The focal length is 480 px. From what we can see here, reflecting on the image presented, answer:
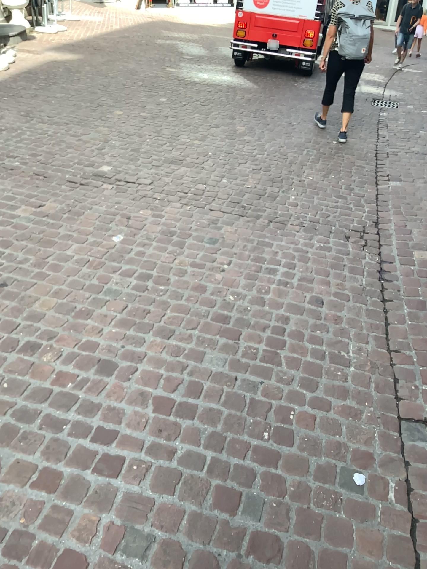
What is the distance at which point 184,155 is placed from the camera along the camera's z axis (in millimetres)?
4398

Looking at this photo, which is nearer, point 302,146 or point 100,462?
point 100,462

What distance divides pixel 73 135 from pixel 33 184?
1292 millimetres

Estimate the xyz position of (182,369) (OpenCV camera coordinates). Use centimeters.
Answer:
(-13, 39, 207)

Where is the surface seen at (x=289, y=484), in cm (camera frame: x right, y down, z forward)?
(26, 71, 164)

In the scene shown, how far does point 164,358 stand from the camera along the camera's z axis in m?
2.12

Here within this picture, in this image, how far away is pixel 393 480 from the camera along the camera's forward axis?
1693mm

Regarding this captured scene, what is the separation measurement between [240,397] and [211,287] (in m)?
0.81

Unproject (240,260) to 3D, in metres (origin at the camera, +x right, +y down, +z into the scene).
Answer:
(0.17, -0.11, 2.89)

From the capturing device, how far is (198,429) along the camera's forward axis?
1807 mm

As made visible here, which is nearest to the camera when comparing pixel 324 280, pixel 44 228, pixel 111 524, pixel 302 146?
pixel 111 524

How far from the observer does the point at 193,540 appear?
146cm

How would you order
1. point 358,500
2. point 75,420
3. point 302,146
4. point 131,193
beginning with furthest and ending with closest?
point 302,146
point 131,193
point 75,420
point 358,500

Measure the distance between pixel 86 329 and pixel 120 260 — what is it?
640 mm

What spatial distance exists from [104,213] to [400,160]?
122 inches

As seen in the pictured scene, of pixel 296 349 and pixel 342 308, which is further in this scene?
pixel 342 308

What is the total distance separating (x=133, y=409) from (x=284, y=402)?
61 cm

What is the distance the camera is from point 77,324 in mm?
2264

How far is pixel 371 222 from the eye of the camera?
11.5 ft

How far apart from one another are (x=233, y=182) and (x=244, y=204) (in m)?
0.43

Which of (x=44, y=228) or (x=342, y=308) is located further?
(x=44, y=228)

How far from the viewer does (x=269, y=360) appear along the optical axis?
216 centimetres

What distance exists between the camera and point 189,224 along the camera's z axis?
3229 mm
